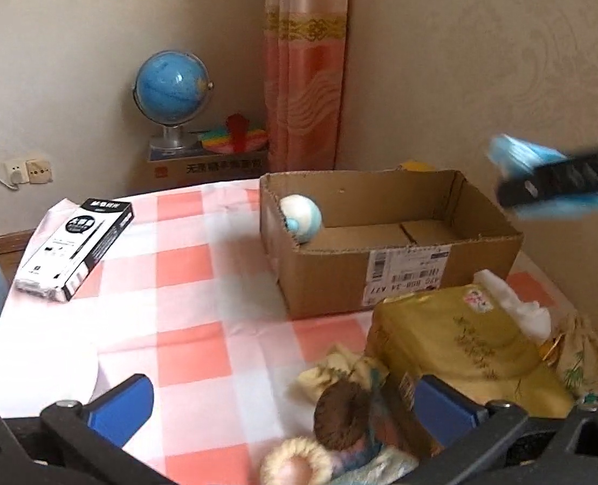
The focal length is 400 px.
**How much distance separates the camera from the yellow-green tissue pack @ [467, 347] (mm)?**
232 mm.

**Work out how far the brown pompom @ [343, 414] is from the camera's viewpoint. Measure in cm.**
23.3 cm.

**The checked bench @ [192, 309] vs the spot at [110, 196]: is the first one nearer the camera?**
Yes.

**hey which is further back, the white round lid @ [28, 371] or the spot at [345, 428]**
The spot at [345, 428].

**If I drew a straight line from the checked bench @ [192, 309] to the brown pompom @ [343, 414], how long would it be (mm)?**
163 mm.

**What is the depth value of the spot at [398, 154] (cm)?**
71.7 cm.

